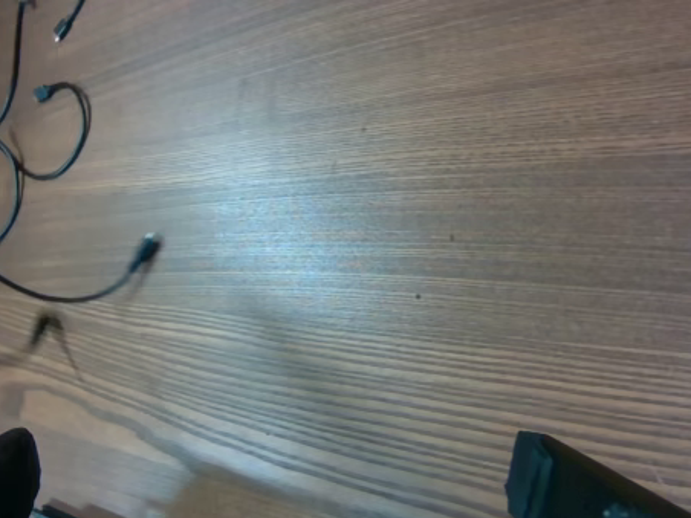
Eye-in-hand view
### The plug seen at x=149, y=243 right of the gripper? (Y/N)
N.

### How far ahead, along the approach direction, is the plug seen at x=149, y=243 from the gripper fingers in centimeters? Roughly is fine. Tell me briefly.
Something like 40 cm.

